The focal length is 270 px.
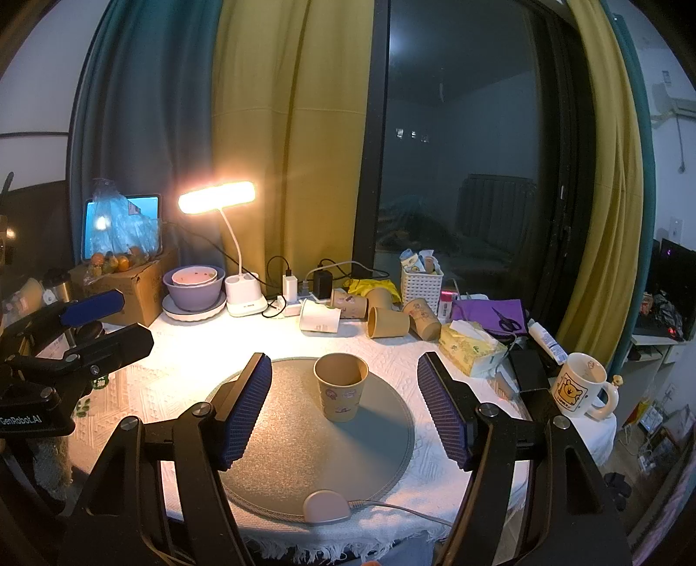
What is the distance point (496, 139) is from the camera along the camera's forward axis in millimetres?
785

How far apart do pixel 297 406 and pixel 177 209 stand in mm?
615

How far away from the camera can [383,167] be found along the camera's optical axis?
28.08 inches

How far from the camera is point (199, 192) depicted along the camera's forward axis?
442mm

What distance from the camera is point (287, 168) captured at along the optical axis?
1.962ft

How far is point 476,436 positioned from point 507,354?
0.506 meters

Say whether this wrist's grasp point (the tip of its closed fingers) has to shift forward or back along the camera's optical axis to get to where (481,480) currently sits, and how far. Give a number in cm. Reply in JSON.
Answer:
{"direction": "back", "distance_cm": 8.3}

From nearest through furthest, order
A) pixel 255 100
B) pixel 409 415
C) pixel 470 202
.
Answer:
pixel 409 415 → pixel 255 100 → pixel 470 202

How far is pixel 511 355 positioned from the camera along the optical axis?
1.499 feet

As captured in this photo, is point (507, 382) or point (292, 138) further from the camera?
point (292, 138)

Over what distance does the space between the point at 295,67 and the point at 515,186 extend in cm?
92.5

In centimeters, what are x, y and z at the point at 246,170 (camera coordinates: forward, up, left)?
(55.4, 26.6, 22.6)

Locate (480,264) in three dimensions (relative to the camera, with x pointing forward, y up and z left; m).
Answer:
(0.974, 0.083, -0.546)

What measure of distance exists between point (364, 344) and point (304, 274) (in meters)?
0.266

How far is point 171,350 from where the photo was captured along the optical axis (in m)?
0.460

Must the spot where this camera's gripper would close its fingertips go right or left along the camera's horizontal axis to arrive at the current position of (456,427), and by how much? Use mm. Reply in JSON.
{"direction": "right", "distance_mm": 35}

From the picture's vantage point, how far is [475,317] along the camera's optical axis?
609 mm

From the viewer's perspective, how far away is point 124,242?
498mm

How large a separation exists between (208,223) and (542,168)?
1.315m

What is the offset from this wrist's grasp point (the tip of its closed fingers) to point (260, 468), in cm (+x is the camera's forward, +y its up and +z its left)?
(13.8, -19.2, 10.5)

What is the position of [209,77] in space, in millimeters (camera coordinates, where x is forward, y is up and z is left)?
(425, 485, 314)

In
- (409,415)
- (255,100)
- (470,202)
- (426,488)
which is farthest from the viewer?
(470,202)

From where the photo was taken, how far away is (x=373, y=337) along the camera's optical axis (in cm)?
57.5

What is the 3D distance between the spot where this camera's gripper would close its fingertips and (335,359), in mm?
260

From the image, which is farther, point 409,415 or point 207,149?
point 207,149

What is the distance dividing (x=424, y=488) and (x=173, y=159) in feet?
2.916

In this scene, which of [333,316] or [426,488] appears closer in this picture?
[426,488]
